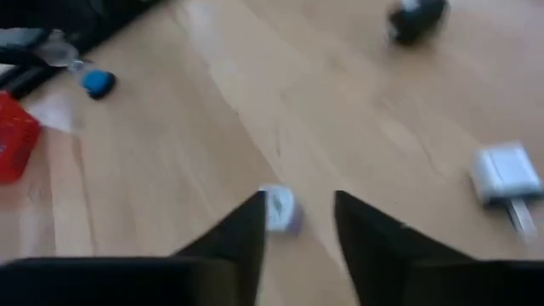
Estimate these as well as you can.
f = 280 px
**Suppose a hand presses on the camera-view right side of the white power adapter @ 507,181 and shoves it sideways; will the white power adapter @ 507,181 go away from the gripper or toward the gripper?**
toward the gripper

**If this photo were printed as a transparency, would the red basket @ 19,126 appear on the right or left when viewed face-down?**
right

